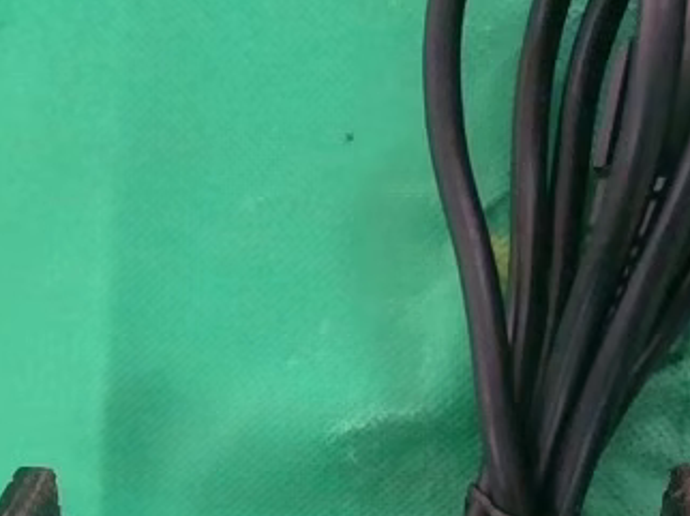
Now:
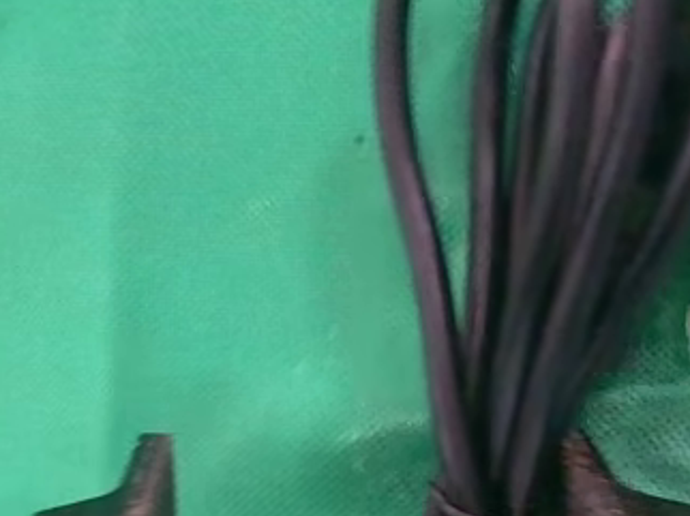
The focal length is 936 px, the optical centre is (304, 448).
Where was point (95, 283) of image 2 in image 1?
[93, 279]
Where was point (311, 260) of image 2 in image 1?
[304, 255]
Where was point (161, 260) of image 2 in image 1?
[158, 255]
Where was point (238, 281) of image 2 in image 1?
[233, 276]
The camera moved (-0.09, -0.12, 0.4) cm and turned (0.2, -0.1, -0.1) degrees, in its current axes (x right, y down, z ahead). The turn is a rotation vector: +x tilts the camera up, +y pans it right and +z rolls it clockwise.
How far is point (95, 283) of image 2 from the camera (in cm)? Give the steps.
In image 1: (93, 279)
Lens distortion: small
With the camera's turn undone = (93, 279) rotated by (-0.2, 0.1, 0.1) degrees = (95, 282)
Shift in y = 282 - 283 = -1 px, too small to triangulate
Estimated depth: about 19.5 cm
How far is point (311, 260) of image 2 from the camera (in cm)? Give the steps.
In image 1: (304, 255)
Lens distortion: small
With the camera's turn undone = (304, 255) rotated by (-0.2, 0.1, 0.1) degrees = (306, 258)
Shift in x = 306 - 311 = -5 px, too small to triangulate
Estimated depth: about 17.4 cm
